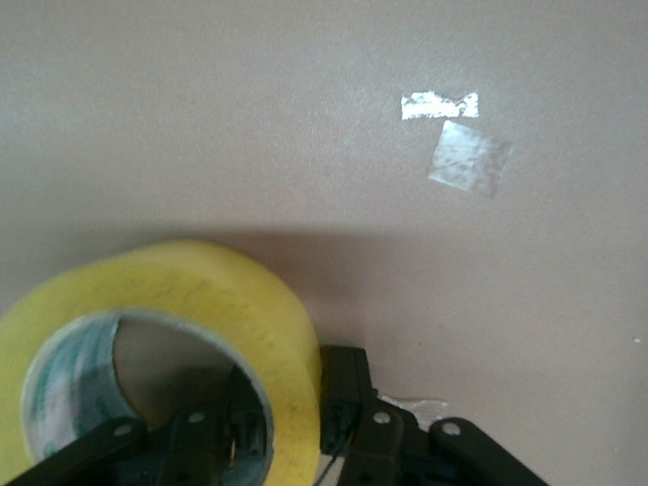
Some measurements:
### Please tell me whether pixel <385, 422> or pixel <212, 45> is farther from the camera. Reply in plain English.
That's pixel <212, 45>.

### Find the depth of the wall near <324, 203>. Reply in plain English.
The wall near <324, 203> sits about 6 inches away.

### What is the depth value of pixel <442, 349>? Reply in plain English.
About 7 inches.

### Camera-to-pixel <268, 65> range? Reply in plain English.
6 inches or so.

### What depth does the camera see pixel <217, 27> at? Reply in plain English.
Looks like 6 inches.

